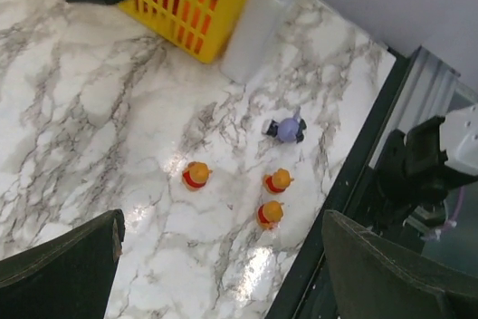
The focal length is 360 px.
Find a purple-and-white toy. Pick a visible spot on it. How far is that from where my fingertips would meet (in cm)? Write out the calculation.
Where the fingertips would meet: at (221, 218), depth ~ 14.9 cm
Purple-and-white toy: at (287, 130), depth ~ 48.8 cm
Ahead = object depth - fingertip depth = 48.8 - 14.9 = 33.9 cm
Right of the fingertips ~ 7.6 cm
Down from the fingertips ~ -7.8 cm
Distance = sqrt(ahead**2 + right**2 + down**2) = sqrt(33.9**2 + 7.6**2 + (-7.8)**2) = 35.6 cm
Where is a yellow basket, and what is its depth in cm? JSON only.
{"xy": [193, 13], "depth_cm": 43.4}
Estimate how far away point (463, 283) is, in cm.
7.3
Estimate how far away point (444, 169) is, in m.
0.396
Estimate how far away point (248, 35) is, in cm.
44.2
